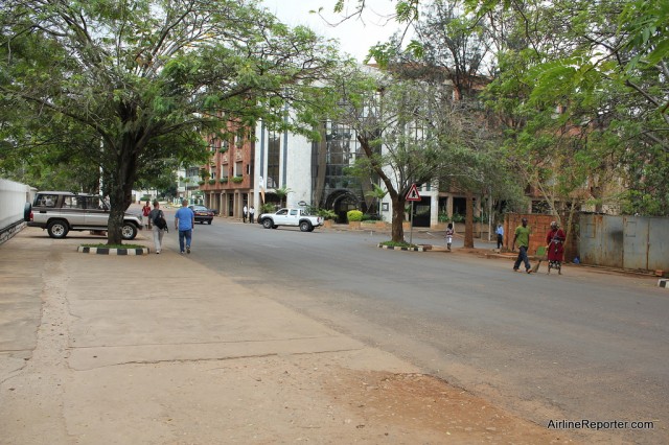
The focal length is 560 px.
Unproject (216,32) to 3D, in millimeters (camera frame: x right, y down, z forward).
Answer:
(-3494, -5638, 16562)

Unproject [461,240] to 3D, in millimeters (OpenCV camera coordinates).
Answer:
(8808, 1269, 38656)

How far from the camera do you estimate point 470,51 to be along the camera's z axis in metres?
31.1

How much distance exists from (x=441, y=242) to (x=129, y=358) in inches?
1240

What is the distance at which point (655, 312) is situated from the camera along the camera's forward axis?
1014 cm

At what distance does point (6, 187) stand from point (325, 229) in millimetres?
25077

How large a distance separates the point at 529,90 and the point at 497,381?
31.6 ft

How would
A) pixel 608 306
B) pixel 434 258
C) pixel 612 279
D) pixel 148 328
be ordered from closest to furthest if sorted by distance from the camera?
pixel 148 328
pixel 608 306
pixel 612 279
pixel 434 258

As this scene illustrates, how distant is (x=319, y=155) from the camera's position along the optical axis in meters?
53.9

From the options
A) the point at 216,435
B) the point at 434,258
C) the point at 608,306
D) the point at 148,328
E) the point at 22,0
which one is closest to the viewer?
the point at 216,435

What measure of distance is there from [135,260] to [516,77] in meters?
11.5

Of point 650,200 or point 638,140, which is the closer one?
point 638,140

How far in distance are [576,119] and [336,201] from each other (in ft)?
125

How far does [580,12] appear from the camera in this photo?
12.6 metres

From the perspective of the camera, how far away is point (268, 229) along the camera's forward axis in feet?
130

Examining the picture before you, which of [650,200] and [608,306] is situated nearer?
[608,306]

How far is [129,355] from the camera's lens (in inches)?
232

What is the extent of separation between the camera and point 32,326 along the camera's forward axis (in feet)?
22.9

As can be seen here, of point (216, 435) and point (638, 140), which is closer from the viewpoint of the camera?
point (216, 435)

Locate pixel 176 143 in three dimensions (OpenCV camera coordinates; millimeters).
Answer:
(-5873, -2927, 20672)

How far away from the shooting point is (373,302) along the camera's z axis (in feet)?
32.5

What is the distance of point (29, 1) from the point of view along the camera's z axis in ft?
46.2

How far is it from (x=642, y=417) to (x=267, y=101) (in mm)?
14168
